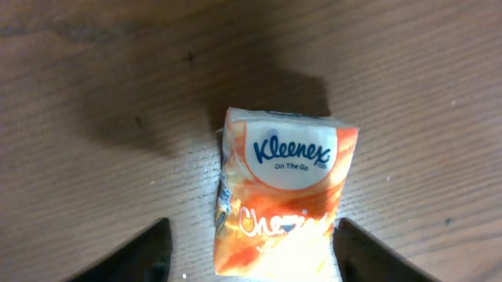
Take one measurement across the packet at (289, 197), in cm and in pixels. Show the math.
Real size ≈ 4.7 cm
Endpoints: (220, 191), (338, 202)
Apparent size = √((338 - 220)² + (202 - 191)²) = 119 px
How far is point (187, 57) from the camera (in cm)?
11.1
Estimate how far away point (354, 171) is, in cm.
13.4
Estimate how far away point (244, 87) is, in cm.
11.6
